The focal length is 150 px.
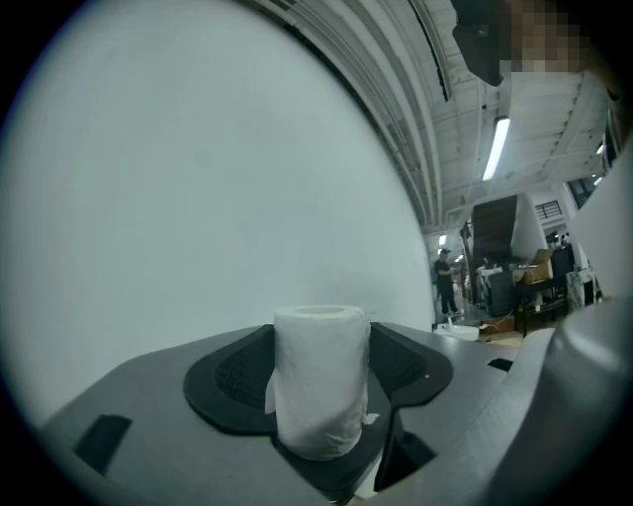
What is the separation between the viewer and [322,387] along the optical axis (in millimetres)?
64

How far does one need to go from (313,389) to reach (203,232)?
0.12 metres

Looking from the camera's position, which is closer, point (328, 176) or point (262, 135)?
point (262, 135)

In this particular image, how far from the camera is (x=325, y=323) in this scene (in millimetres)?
67

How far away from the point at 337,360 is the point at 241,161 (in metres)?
0.17

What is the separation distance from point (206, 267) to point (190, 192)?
0.06m

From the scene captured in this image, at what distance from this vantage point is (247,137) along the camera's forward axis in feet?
0.42

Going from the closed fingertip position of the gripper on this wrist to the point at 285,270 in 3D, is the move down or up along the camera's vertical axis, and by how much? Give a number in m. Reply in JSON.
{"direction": "up", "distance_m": 0.036}

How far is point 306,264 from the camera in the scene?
0.16 m

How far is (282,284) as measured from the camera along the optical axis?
0.14m

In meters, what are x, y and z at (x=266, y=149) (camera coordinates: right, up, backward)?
(-0.059, 0.117, -0.145)

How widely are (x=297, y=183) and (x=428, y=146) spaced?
78.85 inches

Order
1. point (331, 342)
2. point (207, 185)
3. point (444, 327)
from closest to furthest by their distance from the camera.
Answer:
point (331, 342)
point (207, 185)
point (444, 327)

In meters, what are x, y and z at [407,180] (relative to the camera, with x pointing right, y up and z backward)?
(1.253, 1.017, -1.793)

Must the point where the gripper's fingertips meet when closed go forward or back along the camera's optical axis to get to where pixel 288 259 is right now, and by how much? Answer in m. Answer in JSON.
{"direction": "forward", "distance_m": 0.035}

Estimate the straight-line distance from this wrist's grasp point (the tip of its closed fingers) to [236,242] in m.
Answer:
0.10

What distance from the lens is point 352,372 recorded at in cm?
7.0

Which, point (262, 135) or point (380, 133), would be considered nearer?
point (262, 135)

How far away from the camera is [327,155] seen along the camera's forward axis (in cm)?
24.9

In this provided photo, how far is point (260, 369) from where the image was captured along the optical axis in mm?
63

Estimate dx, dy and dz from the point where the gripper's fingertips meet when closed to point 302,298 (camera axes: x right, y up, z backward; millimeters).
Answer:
(-25, 6, -39)

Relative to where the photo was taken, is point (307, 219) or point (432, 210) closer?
point (307, 219)

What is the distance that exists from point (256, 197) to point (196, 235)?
0.210 ft

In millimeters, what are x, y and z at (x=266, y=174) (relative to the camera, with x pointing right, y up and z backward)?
(-54, 82, -141)

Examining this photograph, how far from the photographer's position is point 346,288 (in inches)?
8.35

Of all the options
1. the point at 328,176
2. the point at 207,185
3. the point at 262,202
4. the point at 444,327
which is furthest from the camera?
the point at 444,327

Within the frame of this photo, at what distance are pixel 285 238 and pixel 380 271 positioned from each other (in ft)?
0.86
